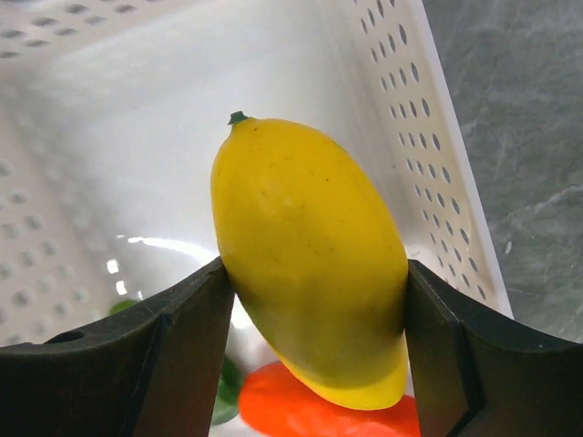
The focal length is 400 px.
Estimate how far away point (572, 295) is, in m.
0.274
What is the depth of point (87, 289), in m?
0.220
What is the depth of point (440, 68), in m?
0.147
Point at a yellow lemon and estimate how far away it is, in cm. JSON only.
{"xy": [311, 255], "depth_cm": 11.0}
